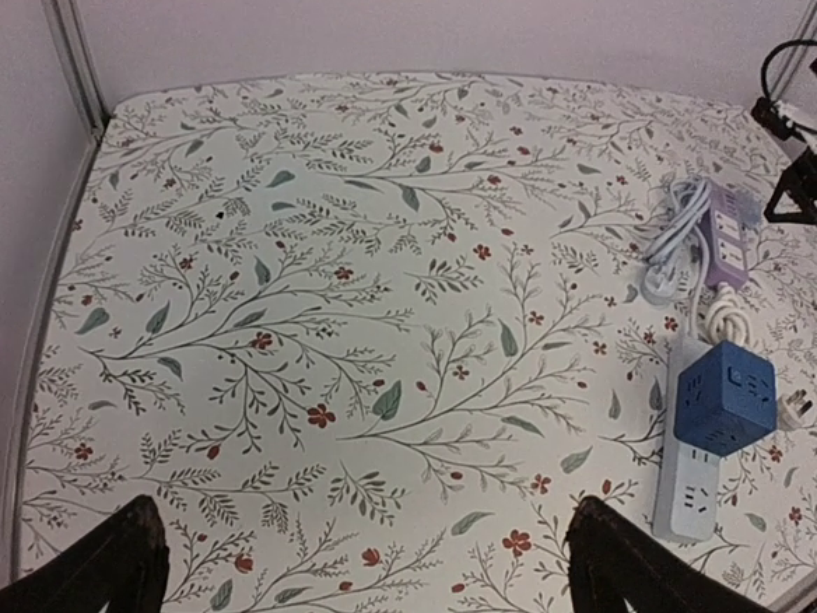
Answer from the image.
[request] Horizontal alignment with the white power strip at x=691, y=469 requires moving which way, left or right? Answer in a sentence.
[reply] Aligning the TCP with the white power strip at x=691, y=469 requires a shift to the right.
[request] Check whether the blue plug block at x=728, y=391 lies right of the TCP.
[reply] Yes.
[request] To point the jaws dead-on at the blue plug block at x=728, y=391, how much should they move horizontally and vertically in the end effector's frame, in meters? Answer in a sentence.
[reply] The in-plane displacement from the gripper axis to the blue plug block at x=728, y=391 amounts to 0.244 meters to the right and 0.083 meters down.
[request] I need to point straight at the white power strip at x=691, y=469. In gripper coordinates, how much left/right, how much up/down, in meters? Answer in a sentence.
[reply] To center the white power strip at x=691, y=469 on the tool axis, the gripper moves 0.241 meters to the right and 0.153 meters down.
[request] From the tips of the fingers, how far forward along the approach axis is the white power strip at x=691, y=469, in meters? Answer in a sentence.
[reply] Along the tool axis, the white power strip at x=691, y=469 sits beyond the tool tip by 0.135 meters.
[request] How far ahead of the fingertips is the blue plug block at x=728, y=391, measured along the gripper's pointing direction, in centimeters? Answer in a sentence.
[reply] Depth-wise, along the approach, the blue plug block at x=728, y=391 lies in front of the fingers by 13.9 centimeters.
